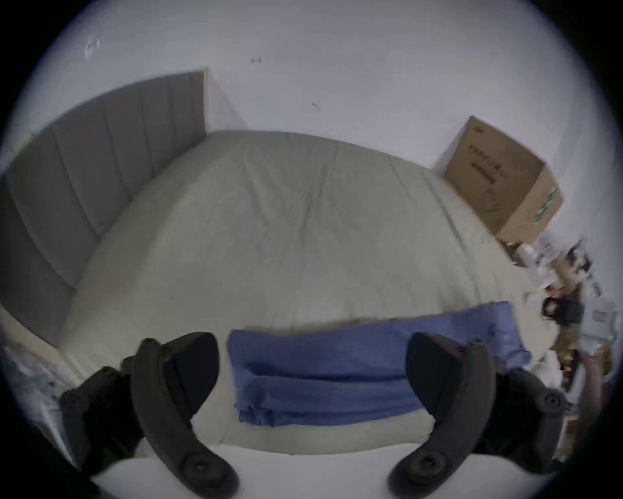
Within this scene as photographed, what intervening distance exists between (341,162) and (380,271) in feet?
1.679

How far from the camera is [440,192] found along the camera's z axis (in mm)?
741

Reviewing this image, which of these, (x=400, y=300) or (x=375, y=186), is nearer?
(x=400, y=300)

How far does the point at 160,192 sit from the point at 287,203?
1.305 feet

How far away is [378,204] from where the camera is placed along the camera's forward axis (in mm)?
526

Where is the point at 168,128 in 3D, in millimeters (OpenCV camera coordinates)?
(-536, -457, 458)

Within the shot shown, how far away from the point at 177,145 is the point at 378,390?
3.160 ft

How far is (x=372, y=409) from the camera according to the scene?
183 millimetres

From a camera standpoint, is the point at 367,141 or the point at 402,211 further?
the point at 367,141

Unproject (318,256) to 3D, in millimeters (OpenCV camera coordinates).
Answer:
(14, 13, 361)

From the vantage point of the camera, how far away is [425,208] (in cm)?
58.4

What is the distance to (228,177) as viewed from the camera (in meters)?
0.498

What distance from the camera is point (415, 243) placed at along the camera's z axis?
439 millimetres

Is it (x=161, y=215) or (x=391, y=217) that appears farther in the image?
(x=391, y=217)

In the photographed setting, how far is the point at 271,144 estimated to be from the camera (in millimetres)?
713

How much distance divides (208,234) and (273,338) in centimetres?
25.4

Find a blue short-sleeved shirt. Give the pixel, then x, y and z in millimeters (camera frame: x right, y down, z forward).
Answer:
(354, 369), at (60, 168, 221)

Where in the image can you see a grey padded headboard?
(99, 163)

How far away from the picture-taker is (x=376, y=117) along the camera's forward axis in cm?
79.0
